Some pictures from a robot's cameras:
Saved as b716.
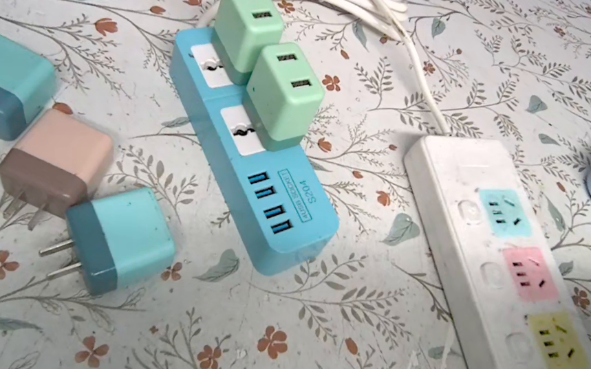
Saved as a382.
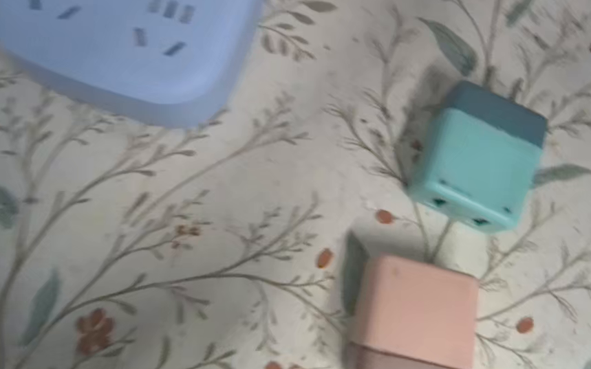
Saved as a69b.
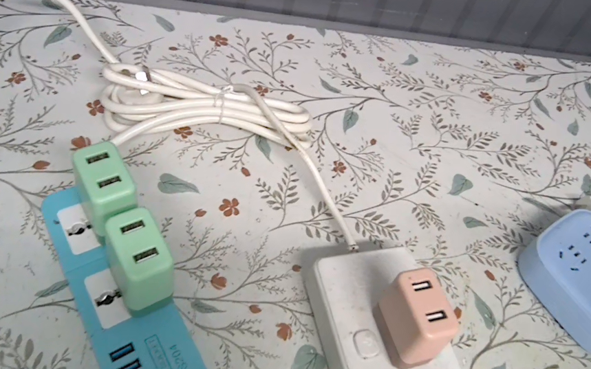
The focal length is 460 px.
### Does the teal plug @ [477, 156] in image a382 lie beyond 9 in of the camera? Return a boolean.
false

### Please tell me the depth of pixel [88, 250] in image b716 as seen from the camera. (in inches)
8.9 in

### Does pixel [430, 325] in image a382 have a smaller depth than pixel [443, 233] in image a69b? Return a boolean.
true

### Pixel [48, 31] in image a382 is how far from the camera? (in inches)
6.8 in

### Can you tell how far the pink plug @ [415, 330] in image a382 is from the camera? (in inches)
6.5 in

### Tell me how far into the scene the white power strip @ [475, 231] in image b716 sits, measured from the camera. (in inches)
12.1 in

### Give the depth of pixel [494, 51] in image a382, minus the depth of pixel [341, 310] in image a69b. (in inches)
-3.1 in

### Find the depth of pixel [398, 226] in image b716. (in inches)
12.9 in

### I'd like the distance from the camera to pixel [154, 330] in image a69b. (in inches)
10.5 in

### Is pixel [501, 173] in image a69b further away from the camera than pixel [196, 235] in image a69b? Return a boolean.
true

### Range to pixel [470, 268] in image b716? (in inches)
11.4 in

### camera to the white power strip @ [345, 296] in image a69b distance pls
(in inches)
12.0 in

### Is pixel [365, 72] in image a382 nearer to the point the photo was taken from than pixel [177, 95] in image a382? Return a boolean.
false

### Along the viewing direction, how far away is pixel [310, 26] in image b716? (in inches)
15.8 in

